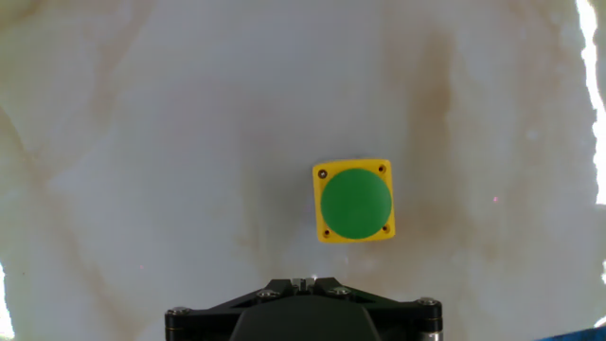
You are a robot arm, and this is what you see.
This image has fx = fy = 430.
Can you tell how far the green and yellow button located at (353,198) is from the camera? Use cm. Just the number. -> 35.8
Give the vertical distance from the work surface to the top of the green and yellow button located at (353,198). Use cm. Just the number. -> 7.8
